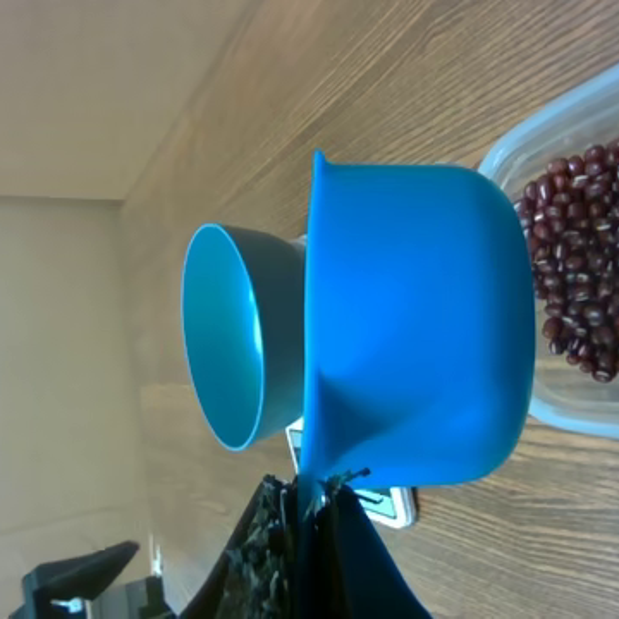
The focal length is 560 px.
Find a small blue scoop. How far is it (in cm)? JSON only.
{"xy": [418, 265], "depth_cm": 8.9}
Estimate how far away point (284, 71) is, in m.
0.503
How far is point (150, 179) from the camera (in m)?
0.943
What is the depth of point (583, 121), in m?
0.195
